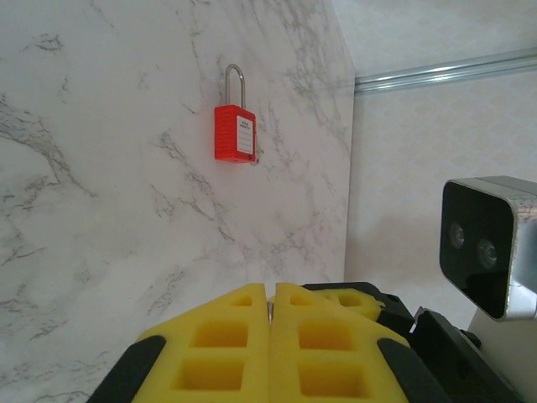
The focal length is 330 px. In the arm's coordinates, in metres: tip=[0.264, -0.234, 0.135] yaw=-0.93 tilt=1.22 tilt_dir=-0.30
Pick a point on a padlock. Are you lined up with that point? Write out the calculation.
Padlock: pixel (233, 121)
Where the gripper would land if lowered straight down: (20, 271)
Offset right in the picture ≈ 0.145 m
Offset up in the picture ≈ 0.109 m
Picture right, in the arm's axes = (cos(yaw), sin(yaw)) = (cos(-0.93), sin(-0.93)) = (0.598, -0.802)
Picture up, in the arm's axes = (-sin(yaw), cos(yaw)) = (0.802, 0.598)
Move = offset right · picture right + offset up · picture up = 0.145 · (0.598, -0.802) + 0.109 · (0.802, 0.598) = (0.174, -0.051) m
Goal = tip + move = (0.264, -0.234) + (0.174, -0.051) = (0.438, -0.285) m
Distance to move = √(0.174² + (-0.051)²) = 0.181 m
Lined up (within 0.02 m)? 0.181 ≥ 0.02, so no
